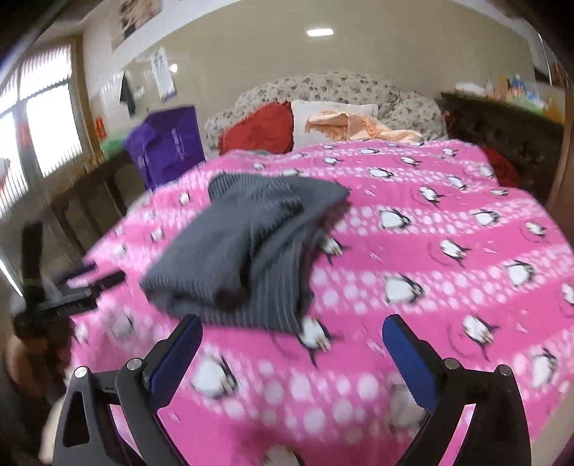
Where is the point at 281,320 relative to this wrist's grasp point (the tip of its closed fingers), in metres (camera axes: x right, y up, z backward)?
(-0.009, -0.031, -0.087)

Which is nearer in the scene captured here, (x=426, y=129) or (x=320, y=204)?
(x=320, y=204)

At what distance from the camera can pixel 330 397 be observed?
163 mm

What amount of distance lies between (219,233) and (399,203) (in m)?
0.297

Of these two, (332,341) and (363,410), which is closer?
(363,410)

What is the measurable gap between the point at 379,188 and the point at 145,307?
0.443 meters

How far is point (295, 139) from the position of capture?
2.977 ft

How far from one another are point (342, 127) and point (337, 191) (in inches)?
23.36

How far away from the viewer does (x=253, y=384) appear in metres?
0.181

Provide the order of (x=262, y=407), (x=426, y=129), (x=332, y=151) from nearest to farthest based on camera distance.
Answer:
1. (x=262, y=407)
2. (x=332, y=151)
3. (x=426, y=129)

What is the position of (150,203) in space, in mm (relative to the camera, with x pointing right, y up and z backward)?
(-418, 150, -561)

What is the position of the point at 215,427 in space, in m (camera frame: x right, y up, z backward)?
(-0.067, -0.160, -0.148)

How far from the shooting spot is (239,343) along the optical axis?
8.49 inches

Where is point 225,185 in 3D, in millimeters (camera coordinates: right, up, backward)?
(-131, 141, -431)

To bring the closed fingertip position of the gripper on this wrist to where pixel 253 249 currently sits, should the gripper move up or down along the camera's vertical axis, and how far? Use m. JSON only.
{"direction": "up", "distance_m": 0.041}

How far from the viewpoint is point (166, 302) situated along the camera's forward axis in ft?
0.823

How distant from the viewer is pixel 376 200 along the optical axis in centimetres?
35.7

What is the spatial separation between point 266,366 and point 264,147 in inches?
37.42

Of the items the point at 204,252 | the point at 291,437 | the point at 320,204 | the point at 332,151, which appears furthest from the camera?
the point at 332,151

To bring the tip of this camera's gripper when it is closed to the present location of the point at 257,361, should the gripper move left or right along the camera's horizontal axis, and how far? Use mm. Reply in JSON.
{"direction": "left", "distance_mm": 32}

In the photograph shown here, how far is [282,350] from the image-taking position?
20.7 cm

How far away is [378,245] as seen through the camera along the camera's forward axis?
303mm

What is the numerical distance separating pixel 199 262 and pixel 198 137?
2.594ft

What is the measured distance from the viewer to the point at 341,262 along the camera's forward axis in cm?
29.1

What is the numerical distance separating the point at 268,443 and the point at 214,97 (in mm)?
1743

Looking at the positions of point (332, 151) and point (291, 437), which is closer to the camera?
point (291, 437)

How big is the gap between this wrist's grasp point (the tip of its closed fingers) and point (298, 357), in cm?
9.6
